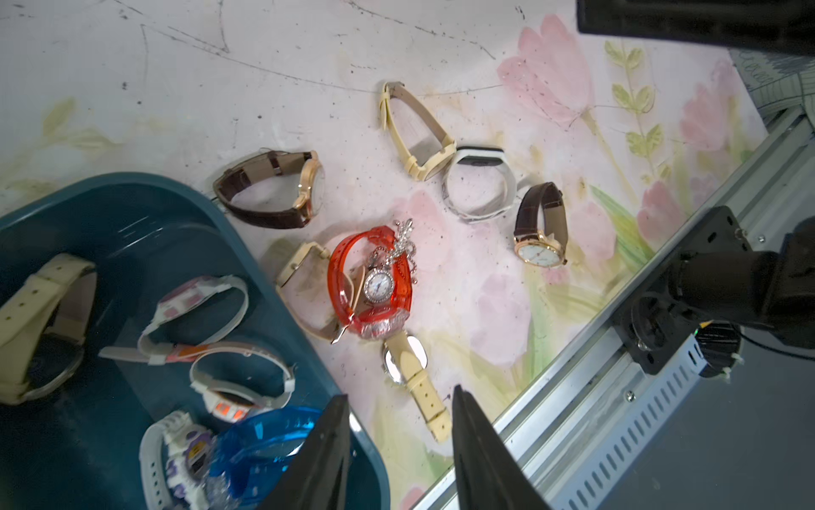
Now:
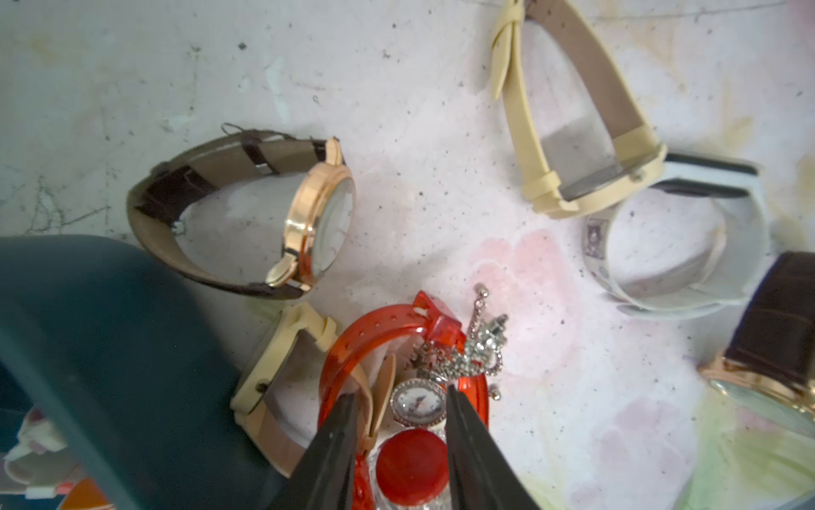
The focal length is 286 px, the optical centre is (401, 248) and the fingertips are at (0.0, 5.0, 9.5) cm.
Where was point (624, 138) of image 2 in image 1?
[443, 141]
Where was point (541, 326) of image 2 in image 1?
[431, 240]
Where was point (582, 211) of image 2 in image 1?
[427, 170]
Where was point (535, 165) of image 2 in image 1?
[405, 155]
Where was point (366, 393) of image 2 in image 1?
[350, 282]
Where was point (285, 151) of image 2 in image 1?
[289, 159]
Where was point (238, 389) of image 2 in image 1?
[280, 272]
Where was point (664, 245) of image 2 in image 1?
[481, 192]
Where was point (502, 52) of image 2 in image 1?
[383, 110]
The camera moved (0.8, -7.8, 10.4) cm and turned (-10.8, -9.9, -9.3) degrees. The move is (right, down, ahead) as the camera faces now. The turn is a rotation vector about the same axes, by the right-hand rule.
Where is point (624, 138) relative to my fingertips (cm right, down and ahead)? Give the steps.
Same point in image 1: (443, 141)
Lens distortion: small
With the camera's turn undone = (443, 141) rotated by (10.8, 9.9, 9.3) degrees = (527, 81)
Disparity in x = 527 - 624 = -97 px
Pixels from centre = 527 - 401 = 126 px
Depth = (focal length · move right - pixels from centre · move ahead) / disparity = (286 · 0.8 - 126 · 10.4) / (-97) = (228.8 - 1310.4) / (-97) = -1081.6 / (-97) = 11.2 cm
Right of the camera ≈ 8.8 cm
Down from the camera ≈ -4.0 cm
Offset = (right, down, depth) - fingertips = (8.8, -4.0, 11.2) - (0.0, 5.0, 9.5) = (8.8, -9.0, 1.7) cm
If I closed now, would that point be between the fingertips? no
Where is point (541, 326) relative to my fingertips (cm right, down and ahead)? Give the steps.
Same point in image 1: (431, 240)
Lens distortion: small
With the camera's turn undone = (431, 240) rotated by (10.8, 9.9, 9.3) degrees = (489, 193)
Disparity in y = 193 - 326 = -133 px
Pixels from centre = 193 - 248 = -55 px
Depth = (focal length · move down - pixels from centre · move ahead) / disparity = (286 · (-7.8) - (-55) · 10.4) / (-133) = (-2230.8 - (-572)) / (-133) = -1658.8 / (-133) = 12.5 cm
Right of the camera ≈ 6.1 cm
Down from the camera ≈ 3.2 cm
Offset = (right, down, depth) - fingertips = (6.1, 3.2, 12.5) - (0.0, 5.0, 9.5) = (6.1, -1.8, 3.0) cm
If I closed now, would that point be between the fingertips? no
